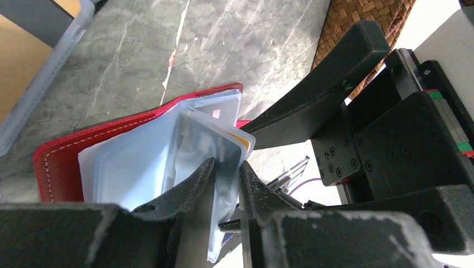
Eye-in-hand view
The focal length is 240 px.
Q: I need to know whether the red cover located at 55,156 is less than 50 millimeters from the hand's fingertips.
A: no
